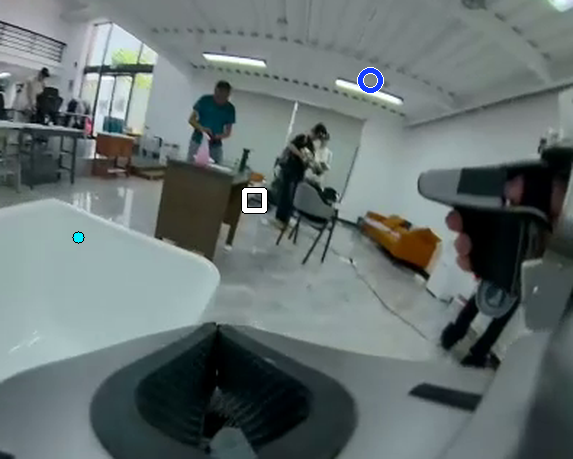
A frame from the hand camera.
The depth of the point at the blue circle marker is 3.92 m.
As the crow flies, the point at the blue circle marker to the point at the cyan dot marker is 5.09 m.
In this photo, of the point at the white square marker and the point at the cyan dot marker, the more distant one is the point at the white square marker.
